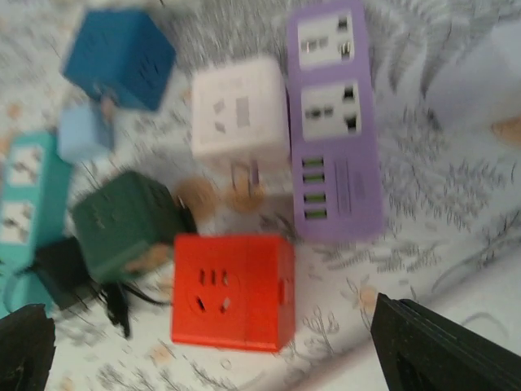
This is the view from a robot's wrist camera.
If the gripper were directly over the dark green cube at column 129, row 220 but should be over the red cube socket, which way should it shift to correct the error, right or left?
right
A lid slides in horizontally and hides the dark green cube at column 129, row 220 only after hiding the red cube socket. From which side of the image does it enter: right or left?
right
